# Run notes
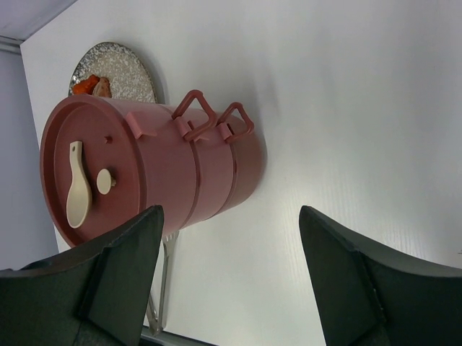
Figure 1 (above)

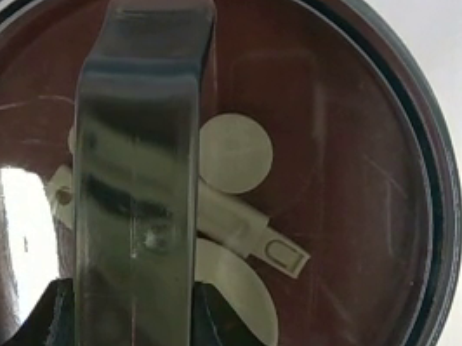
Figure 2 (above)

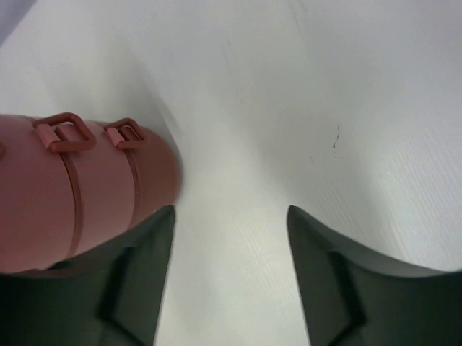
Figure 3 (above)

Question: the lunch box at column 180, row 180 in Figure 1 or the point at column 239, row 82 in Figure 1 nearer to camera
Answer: lunch box at column 180, row 180 in Figure 1

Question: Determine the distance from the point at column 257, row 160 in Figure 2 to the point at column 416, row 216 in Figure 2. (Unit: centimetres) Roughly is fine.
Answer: 4

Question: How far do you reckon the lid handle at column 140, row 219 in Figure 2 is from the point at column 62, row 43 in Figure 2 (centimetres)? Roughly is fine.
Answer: 6

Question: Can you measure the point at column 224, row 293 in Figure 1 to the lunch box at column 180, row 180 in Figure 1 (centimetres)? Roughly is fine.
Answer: 30

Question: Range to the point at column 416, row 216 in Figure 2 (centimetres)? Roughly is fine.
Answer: 17

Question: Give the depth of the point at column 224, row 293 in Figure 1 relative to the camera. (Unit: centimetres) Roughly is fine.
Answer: 48

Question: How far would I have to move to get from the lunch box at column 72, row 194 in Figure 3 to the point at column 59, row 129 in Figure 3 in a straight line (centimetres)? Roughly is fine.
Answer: 5

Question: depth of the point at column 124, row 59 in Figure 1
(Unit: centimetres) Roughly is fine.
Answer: 52

